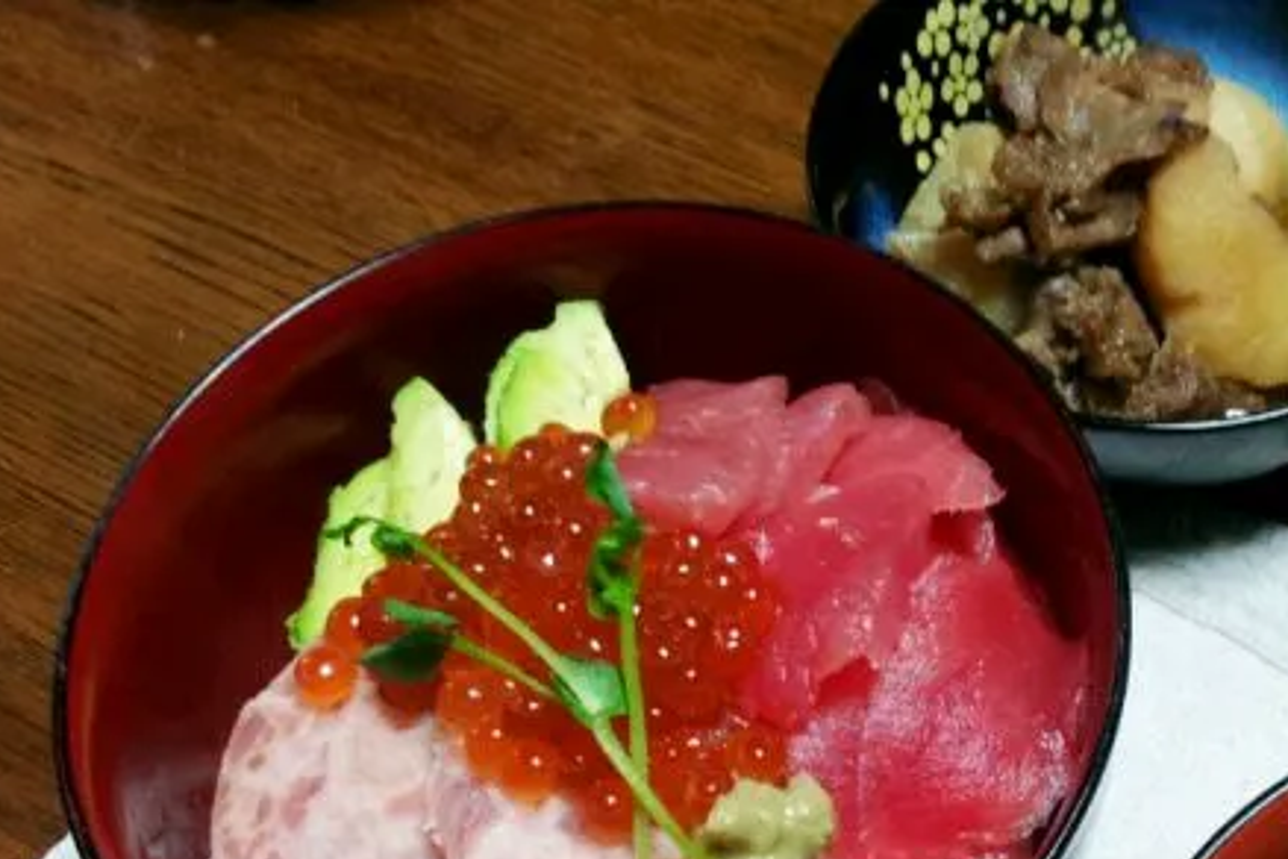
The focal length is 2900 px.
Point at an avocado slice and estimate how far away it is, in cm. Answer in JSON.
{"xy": [389, 498], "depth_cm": 42.2}
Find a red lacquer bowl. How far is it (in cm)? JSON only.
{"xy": [330, 419], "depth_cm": 42.2}
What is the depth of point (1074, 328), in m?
0.454
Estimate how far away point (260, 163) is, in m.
0.512
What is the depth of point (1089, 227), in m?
0.456
